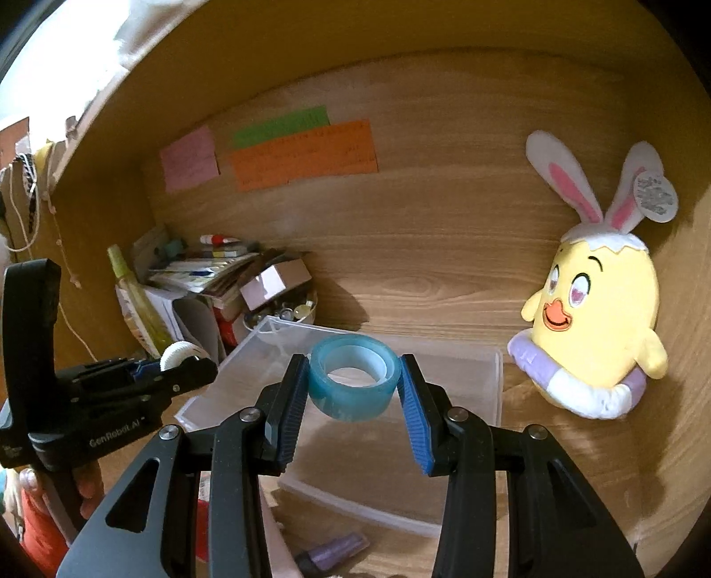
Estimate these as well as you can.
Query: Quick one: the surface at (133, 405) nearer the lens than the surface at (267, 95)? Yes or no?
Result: yes
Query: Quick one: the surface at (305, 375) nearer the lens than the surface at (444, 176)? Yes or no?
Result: yes
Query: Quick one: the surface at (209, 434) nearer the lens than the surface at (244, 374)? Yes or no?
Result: yes
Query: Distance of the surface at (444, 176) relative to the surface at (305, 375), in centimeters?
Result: 25.9 centimetres
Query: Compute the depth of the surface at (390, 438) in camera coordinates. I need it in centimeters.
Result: 24.1 centimetres
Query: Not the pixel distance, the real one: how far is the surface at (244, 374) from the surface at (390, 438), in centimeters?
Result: 16.8 centimetres
